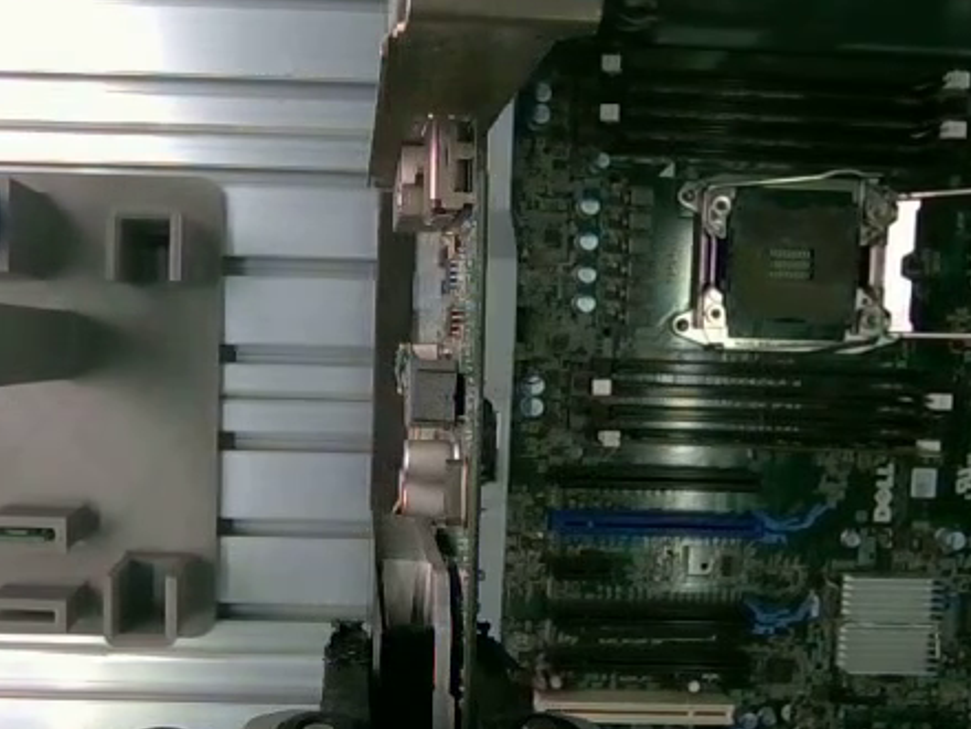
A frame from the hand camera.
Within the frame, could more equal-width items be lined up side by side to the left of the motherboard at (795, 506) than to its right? yes
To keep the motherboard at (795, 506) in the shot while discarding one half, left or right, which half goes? left
